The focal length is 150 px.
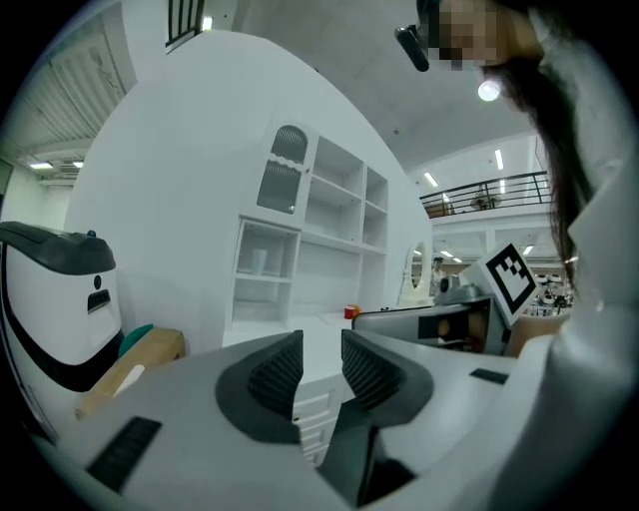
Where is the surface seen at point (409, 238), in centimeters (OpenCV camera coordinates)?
(110.5, -21.7, 167.7)

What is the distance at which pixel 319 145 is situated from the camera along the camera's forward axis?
85.8 cm

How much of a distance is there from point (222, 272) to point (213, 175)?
1.875 feet

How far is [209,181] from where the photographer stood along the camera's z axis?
0.699m

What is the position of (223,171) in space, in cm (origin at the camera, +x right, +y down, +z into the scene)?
(-57.0, -50.2, 73.5)

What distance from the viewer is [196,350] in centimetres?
62.8

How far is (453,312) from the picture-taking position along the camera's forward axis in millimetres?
98

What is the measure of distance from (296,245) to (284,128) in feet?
2.136

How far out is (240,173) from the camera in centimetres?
78.5

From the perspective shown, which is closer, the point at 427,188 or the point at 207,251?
the point at 207,251

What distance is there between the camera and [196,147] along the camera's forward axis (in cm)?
64.8

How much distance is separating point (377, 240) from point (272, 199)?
2.731 feet

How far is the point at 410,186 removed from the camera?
179.8cm

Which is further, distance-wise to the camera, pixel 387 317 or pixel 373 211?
pixel 373 211

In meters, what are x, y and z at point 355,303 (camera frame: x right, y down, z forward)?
(0.310, 0.411, 1.230)

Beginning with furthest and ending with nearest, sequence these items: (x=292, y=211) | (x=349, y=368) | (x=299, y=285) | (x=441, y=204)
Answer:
(x=441, y=204), (x=299, y=285), (x=292, y=211), (x=349, y=368)

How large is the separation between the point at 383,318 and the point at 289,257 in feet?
2.319

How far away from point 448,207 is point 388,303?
4.142m

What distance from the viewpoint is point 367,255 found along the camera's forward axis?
1.212 meters

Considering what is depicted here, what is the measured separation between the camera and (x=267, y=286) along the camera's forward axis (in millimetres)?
859

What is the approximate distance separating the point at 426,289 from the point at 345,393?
2.101 meters

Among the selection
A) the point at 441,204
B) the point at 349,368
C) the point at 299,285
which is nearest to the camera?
the point at 349,368

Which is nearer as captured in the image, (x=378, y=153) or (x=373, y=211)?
(x=373, y=211)
